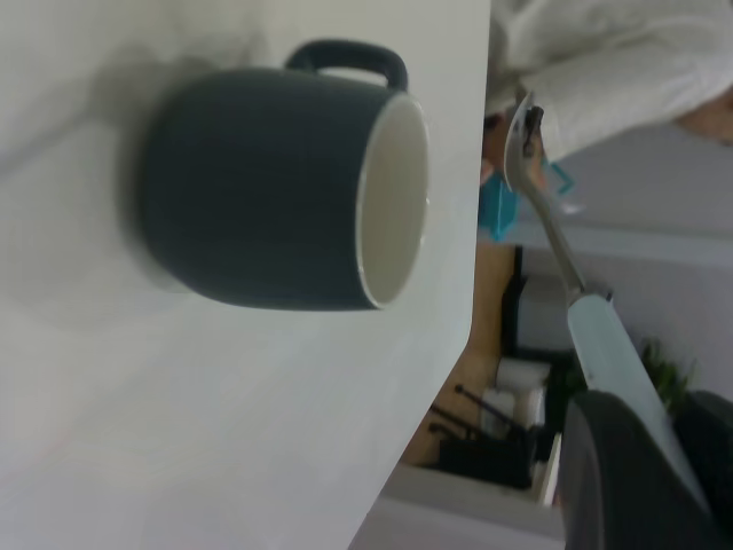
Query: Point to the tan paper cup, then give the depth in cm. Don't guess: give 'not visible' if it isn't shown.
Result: not visible
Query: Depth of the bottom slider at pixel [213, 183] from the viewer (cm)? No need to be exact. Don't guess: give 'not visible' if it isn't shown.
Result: not visible
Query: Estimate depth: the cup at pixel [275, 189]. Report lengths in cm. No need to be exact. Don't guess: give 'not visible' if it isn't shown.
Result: 24 cm.
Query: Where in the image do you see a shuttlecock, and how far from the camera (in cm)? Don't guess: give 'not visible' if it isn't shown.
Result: not visible
